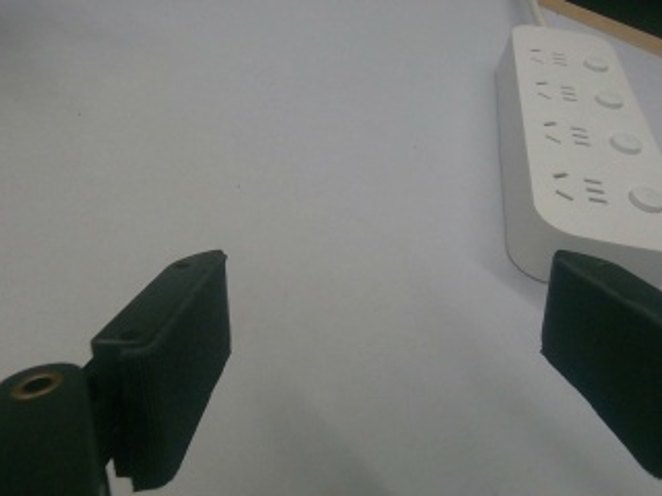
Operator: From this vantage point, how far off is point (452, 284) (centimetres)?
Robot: About 19.5 cm
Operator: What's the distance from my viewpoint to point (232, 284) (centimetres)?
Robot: About 18.7 cm
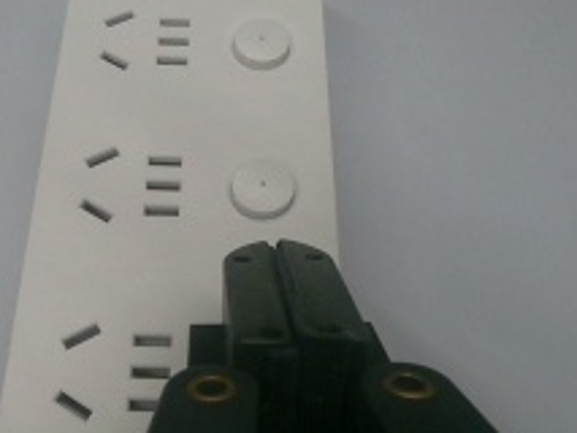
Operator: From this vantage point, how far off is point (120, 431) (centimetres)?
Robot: About 10.4 cm
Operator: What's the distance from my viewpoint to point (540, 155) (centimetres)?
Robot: About 19.2 cm
